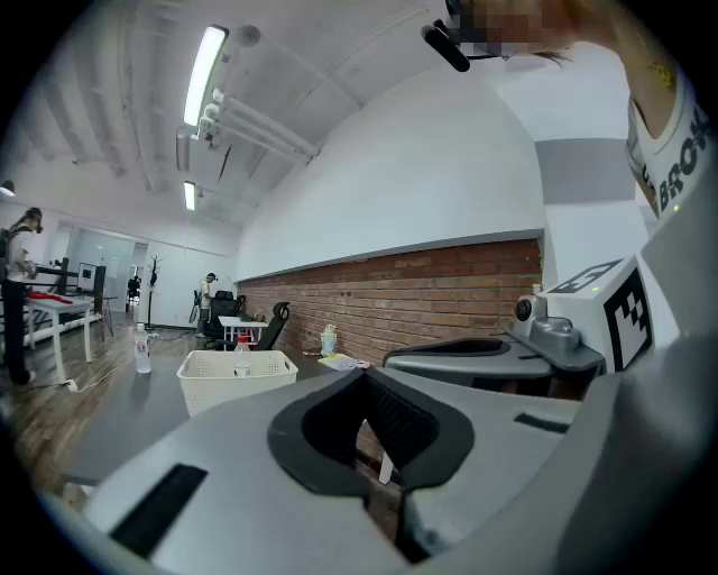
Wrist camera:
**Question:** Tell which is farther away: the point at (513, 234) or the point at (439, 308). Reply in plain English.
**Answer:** The point at (439, 308) is the more distant one.

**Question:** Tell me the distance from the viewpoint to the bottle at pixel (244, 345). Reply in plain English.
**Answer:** About 490 mm from the camera.

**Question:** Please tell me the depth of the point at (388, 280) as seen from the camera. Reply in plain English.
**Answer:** The camera is 999 mm from the point at (388, 280).

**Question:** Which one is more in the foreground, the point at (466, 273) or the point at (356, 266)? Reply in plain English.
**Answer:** The point at (466, 273) is in front.

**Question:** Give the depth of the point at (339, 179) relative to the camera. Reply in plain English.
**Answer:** Roughly 1287 mm.

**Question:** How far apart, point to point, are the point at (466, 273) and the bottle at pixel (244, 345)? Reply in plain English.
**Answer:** Approximately 950 mm.

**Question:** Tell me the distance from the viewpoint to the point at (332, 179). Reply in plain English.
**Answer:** The point at (332, 179) sits about 1356 mm away.

